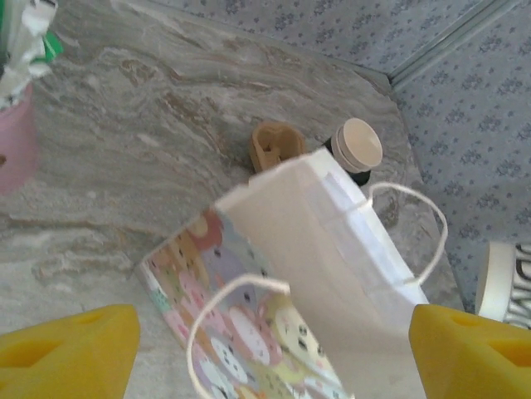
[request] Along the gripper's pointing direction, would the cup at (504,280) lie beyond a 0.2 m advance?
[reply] no
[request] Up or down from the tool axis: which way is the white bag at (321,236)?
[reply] down
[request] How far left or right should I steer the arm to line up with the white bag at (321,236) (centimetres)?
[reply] 4.5 cm right
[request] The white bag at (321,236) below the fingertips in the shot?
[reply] no
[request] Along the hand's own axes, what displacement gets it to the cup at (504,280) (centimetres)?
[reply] 16.3 cm right, 7.8 cm down, 11.4 cm forward
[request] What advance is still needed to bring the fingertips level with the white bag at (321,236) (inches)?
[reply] approximately 7.7 in
